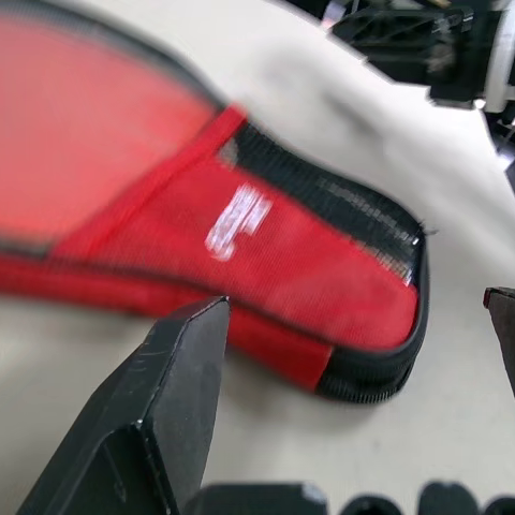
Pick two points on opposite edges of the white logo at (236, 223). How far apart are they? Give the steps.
Real size ~ 1.4 cm
Opposite edges: (221, 214), (252, 234)
Size in pixels = sqrt((252 - 221)**2 + (234 - 214)**2) = 37 px
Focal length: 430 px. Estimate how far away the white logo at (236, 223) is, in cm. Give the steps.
Distance from the camera = focal length * real size / size in pixels = 430 * 1.4 / 37 = 16.3 cm
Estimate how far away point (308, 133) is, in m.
0.282
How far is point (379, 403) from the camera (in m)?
0.151
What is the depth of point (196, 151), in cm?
18.0
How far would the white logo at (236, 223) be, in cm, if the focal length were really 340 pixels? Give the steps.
Distance from the camera = focal length * real size / size in pixels = 340 * 1.4 / 37 = 12.9 cm
